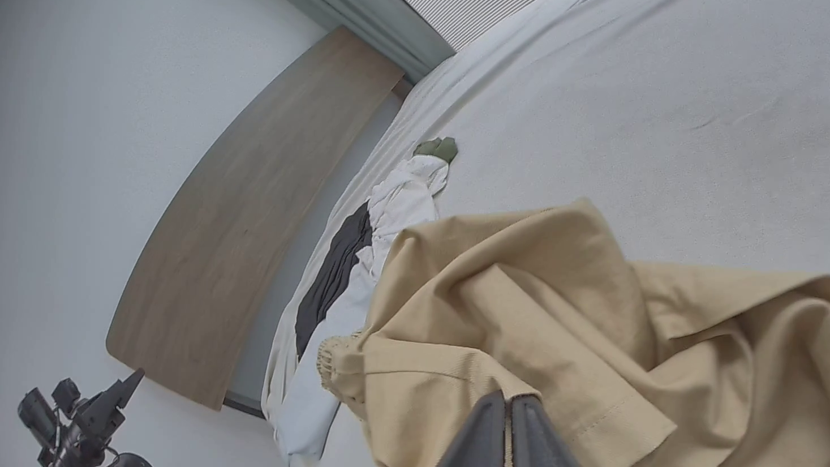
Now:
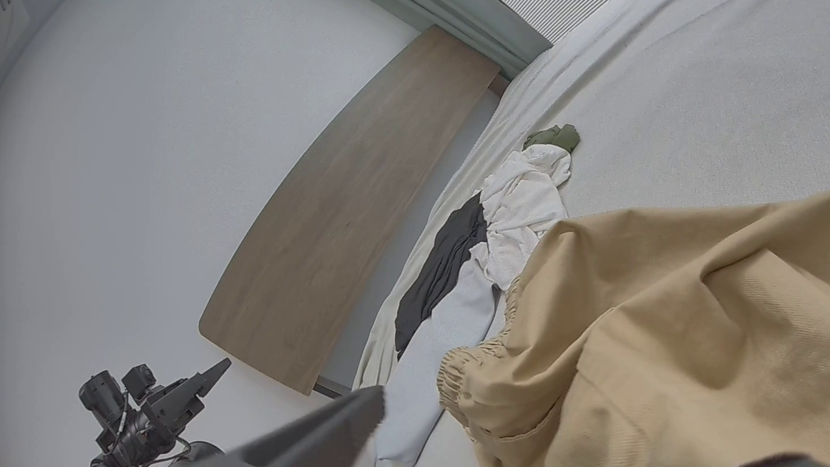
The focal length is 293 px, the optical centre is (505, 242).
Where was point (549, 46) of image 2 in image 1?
[452, 54]
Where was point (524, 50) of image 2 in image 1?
[429, 56]
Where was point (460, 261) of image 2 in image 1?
[350, 265]
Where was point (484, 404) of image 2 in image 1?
[343, 374]
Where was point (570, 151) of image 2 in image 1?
[449, 162]
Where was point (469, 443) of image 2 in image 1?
[358, 424]
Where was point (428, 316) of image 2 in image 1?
[322, 318]
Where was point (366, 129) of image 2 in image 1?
[265, 132]
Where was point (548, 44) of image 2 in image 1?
[452, 52]
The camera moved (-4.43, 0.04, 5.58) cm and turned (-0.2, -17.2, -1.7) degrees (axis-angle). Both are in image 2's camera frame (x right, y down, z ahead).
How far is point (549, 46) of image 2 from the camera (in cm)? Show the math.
Match in image 1: (452, 54)
Lens distortion: too large to triangulate
Depth by eye ≈ 110.5 cm
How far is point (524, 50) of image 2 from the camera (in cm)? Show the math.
Match in image 1: (429, 56)
Lens distortion: too large to triangulate
Depth by eye ≈ 114.6 cm
